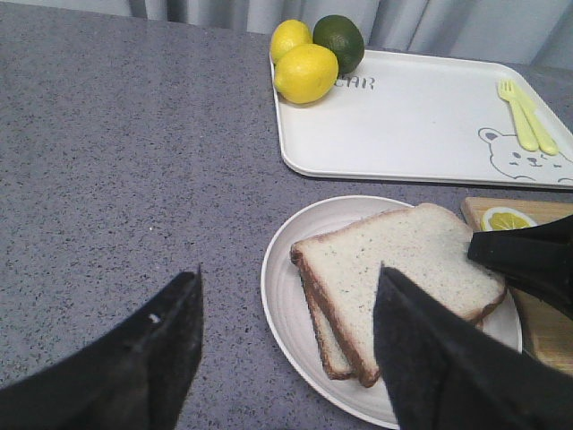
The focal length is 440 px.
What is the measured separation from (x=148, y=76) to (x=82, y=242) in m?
0.250

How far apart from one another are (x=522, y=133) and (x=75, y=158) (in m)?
0.512

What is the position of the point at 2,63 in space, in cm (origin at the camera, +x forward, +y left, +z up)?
(50.1, 32.3, 15.0)

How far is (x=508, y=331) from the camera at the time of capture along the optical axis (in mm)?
334

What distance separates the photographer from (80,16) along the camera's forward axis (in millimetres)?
601

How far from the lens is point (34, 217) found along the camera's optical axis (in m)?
0.363

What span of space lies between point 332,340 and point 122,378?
0.839ft

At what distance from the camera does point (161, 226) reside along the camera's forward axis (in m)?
0.376

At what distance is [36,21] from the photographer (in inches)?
22.62

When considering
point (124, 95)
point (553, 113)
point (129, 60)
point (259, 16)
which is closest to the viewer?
point (124, 95)

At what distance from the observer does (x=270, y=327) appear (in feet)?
0.990

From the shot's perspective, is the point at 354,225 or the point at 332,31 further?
the point at 332,31

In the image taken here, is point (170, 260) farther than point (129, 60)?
No

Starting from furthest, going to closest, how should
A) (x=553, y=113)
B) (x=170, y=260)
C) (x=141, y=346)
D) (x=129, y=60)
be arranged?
(x=553, y=113) → (x=129, y=60) → (x=170, y=260) → (x=141, y=346)

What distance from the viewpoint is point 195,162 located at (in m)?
0.436

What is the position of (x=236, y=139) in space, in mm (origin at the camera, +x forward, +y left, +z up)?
(470, 54, 60)

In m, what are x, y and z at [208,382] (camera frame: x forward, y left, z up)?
(0.293, 0.052, -0.124)

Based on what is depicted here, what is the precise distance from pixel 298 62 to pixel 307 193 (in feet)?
0.528

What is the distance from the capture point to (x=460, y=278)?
333mm

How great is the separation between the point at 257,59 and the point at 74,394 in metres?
0.569

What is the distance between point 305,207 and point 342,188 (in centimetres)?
7.5

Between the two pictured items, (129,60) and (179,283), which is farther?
(129,60)

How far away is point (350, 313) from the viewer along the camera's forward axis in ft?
1.035
